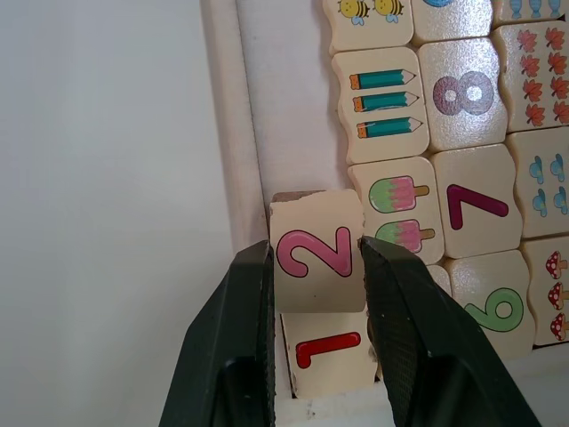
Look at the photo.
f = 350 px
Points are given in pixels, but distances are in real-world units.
Between point x=121, y=261 and point x=273, y=179, the distance is 5.4 cm.
The distance from point x=154, y=73 to point x=41, y=24 is 3.6 cm.
From the lens, point x=51, y=91 is about 10.5 cm away.
Point x=154, y=73 has a depth from the camera of 10.9 cm.
The vector from point x=527, y=91 to point x=51, y=91 has a length of 15.4 cm.
